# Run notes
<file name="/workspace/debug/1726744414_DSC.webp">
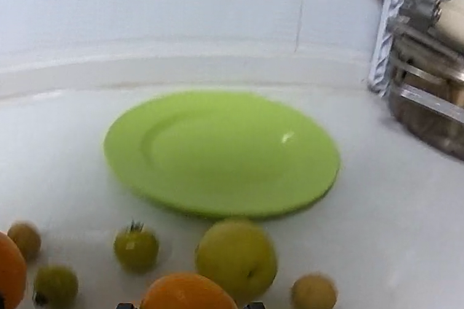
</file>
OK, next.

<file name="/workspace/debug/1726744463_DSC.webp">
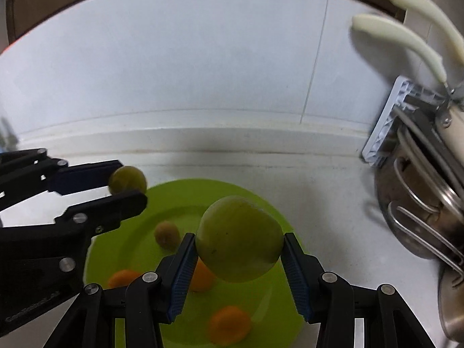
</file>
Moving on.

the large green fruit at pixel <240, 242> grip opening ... 4.7 cm
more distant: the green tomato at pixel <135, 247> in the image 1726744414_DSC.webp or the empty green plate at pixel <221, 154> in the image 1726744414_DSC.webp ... the empty green plate
